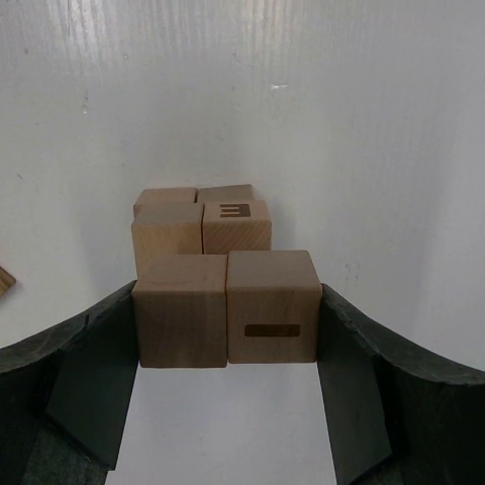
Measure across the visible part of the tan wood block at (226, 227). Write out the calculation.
Real size: about 2.9 cm
Edge pixels: (202, 229), (271, 224)
Size in pixels = sqrt((271 - 202)^2 + (229 - 224)^2) = 69 px
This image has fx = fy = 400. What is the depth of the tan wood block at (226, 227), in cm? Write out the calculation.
Depth = focal length * real size / size in pixels = 400 * 2.9 / 69 = 16.8 cm
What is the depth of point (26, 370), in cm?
6.8
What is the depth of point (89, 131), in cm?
20.9
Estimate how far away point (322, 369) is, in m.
0.125
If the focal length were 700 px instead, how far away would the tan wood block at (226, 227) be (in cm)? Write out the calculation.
Depth = focal length * real size / size in pixels = 700 * 2.9 / 69 = 29.4 cm
